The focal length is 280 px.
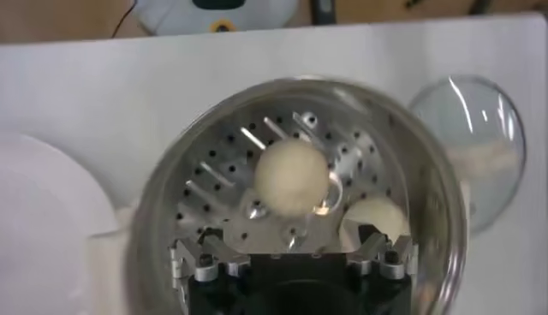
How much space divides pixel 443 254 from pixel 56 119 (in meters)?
0.492

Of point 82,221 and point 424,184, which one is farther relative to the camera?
point 82,221

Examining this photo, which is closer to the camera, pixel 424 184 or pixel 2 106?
pixel 424 184

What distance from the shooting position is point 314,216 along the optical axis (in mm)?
306

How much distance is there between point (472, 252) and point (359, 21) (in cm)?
105.7

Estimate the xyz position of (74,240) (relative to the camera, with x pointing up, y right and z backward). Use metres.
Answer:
(-0.106, -0.276, -0.383)

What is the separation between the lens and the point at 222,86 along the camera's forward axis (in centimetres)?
41.7

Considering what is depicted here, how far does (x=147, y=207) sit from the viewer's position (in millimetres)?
234

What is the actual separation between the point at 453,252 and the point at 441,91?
339 millimetres

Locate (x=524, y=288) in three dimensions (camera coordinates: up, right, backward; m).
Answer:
(-0.260, 0.512, -0.577)

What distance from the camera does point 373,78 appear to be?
0.472 metres

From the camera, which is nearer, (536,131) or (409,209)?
(409,209)

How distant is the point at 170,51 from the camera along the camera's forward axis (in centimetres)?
39.9

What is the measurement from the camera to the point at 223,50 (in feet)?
1.360

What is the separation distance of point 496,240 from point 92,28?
1.326 metres

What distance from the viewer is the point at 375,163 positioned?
318 mm

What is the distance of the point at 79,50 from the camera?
373 millimetres

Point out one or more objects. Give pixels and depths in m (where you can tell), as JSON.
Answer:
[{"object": "steamer", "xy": [172, 185], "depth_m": 0.266}, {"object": "glass lid", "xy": [475, 141]}]
